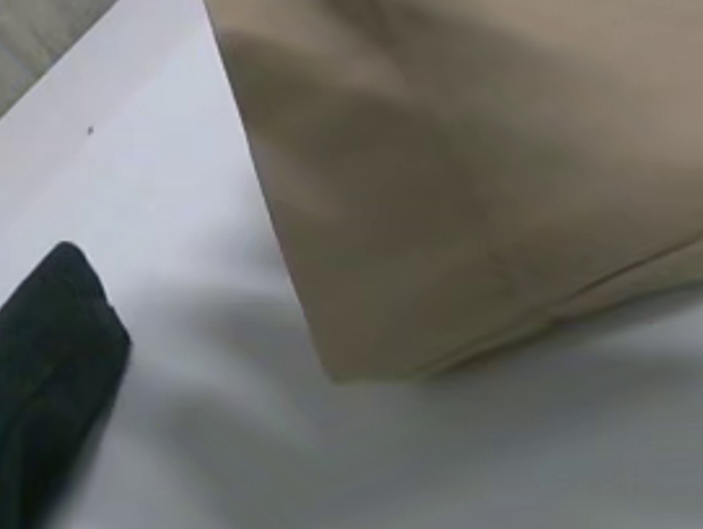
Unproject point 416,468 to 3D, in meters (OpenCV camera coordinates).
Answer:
(0.010, 0.031, 0.160)

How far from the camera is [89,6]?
571mm

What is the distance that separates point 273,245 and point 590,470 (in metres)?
0.113

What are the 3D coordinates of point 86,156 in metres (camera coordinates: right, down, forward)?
(-0.101, -0.041, 0.384)

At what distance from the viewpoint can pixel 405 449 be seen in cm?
16.4

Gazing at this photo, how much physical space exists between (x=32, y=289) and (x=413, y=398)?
0.323ft

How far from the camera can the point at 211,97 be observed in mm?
340

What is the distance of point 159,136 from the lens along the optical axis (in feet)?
1.129

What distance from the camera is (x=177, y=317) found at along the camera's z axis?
0.239 m

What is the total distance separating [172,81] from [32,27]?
0.212 metres

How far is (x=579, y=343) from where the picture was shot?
160 mm

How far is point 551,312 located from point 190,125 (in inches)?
7.63

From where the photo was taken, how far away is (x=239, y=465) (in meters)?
0.186

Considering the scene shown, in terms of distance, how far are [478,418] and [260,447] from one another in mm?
46

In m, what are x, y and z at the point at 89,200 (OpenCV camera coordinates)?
(-0.089, -0.022, 0.342)

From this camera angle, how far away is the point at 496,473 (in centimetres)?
15.0

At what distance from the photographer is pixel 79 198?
35.1cm

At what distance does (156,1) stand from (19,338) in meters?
0.333
